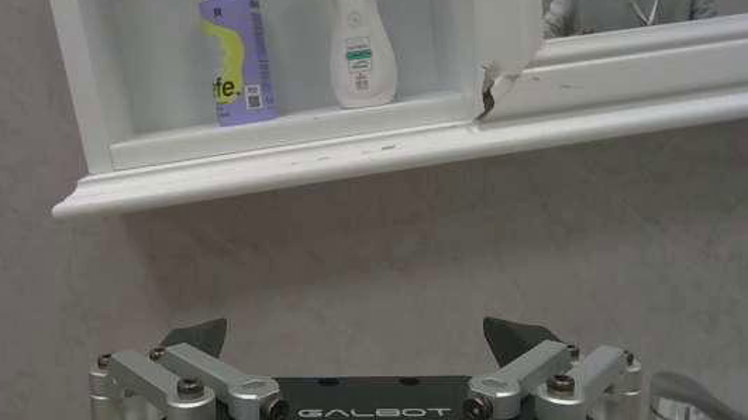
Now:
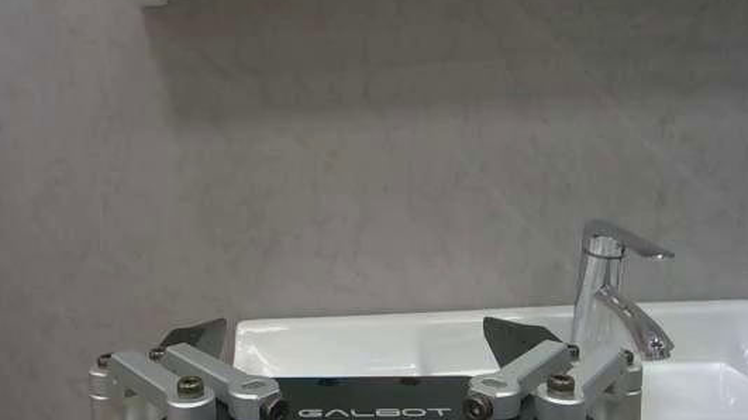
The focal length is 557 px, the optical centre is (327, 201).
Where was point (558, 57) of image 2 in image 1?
[595, 190]
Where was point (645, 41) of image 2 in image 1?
[685, 163]
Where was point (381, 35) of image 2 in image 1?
[399, 189]
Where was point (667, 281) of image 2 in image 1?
[722, 403]
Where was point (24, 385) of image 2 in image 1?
out of view
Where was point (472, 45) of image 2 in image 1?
[502, 189]
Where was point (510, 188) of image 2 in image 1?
[554, 333]
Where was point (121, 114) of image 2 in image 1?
[98, 310]
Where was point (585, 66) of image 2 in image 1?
[624, 197]
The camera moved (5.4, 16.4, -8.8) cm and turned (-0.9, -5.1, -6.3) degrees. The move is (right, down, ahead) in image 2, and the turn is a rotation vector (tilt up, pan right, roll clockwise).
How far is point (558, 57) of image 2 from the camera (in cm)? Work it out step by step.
In image 1: (595, 190)
Lens distortion: small
Without the rotation = (595, 190) rotated by (0.9, 5.1, 6.3) degrees = (659, 214)
Parallax in y = 214 − 57 = 157 px
Pixels from centre = 214 − 201 = 13 px
Depth = (focal length × move down − pixels from centre × move ahead) ÷ parallax = (557 × 16.4 − 13 × (-8.8)) ÷ 157 = (9134.8 − (-114.4)) ÷ 157 = 9249.2 ÷ 157 = 58.9 cm
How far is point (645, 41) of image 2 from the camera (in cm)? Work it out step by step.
In image 1: (685, 163)
Lens distortion: small
Without the rotation = (685, 163) rotated by (0.9, 5.1, 6.3) degrees = (762, 196)
Parallax in y = 196 − 41 = 155 px
Pixels from centre = 196 − 201 = -5 px
Depth = (focal length × move down − pixels from centre × move ahead) ÷ parallax = (557 × 16.4 − (-5) × (-8.8)) ÷ 155 = (9134.8 − 44) ÷ 155 = 9090.8 ÷ 155 = 58.7 cm
